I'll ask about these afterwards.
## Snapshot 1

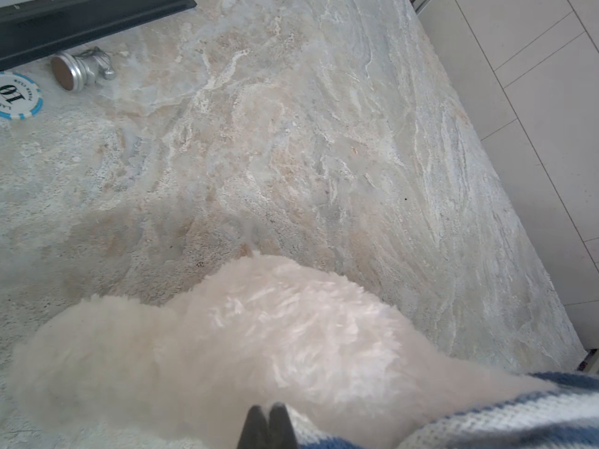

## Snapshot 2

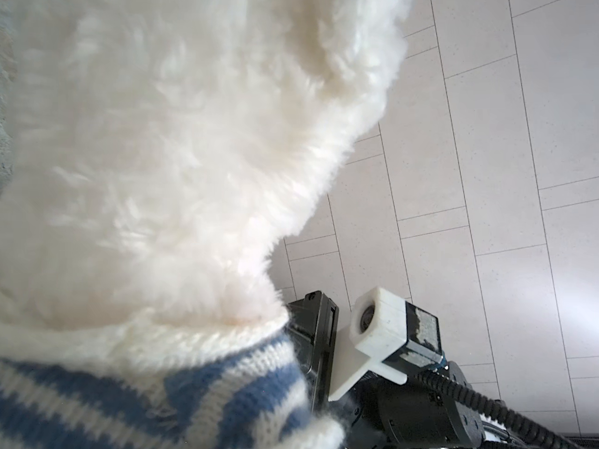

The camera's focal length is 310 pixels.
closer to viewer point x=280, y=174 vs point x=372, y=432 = point x=280, y=174
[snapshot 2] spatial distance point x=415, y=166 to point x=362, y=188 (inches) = 4.4
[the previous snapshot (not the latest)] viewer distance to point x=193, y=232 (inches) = 10.9
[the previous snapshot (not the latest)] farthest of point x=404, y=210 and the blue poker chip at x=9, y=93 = point x=404, y=210
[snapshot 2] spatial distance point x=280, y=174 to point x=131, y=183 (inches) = 1.4
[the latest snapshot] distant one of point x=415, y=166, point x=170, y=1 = point x=415, y=166
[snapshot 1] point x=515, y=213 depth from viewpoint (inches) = 24.4
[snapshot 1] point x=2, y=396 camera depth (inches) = 6.8
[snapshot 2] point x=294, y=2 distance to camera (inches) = 2.6
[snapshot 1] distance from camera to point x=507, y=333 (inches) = 18.8
